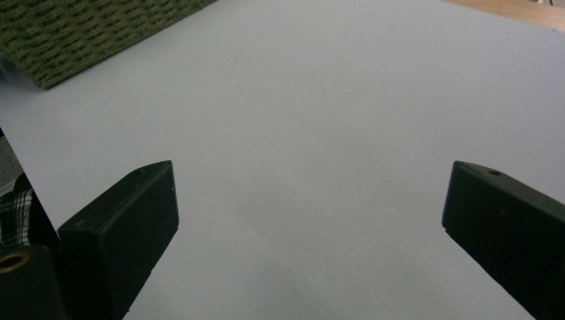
The range from the camera to the basket near <80, 34> is 34.3 cm.
Depth-wise, the bare white sheet near <320, 134> exceeds pixel <529, 264> by 20.1 cm.
Taking depth into account, the bare white sheet near <320, 134> and pixel <245, 167> are 7.5 cm apart.
